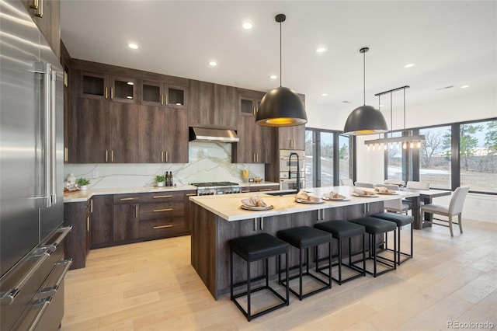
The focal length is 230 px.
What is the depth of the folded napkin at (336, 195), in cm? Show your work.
Edges: (323, 195), (346, 197)
Actual size ≈ 27.8 cm
Apparent size = √((346 − 323)² + (197 − 195)²) = 23 px
Depth = focal length × actual size / apparent size = 230 × 27.8 / 23 = 278.0 cm
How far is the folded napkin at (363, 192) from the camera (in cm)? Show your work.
Edges: (353, 190), (375, 193)
Actual size ≈ 31.0 cm
Apparent size = √((375 − 353)² + (193 − 190)²) = 22 px
Depth = focal length × actual size / apparent size = 230 × 31.0 / 22 = 324.1 cm
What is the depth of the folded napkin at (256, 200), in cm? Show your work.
Edges: (241, 202), (266, 203)
Actual size ≈ 24.7 cm
Apparent size = √((266 − 241)² + (203 − 202)²) = 25 px
Depth = focal length × actual size / apparent size = 230 × 24.7 / 25 = 227.2 cm
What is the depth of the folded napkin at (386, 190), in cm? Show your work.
Edges: (374, 190), (394, 190)
Actual size ≈ 29.4 cm
Apparent size = 394 − 374 = 20 px
Depth = focal length × actual size / apparent size = 230 × 29.4 / 20 = 338.1 cm
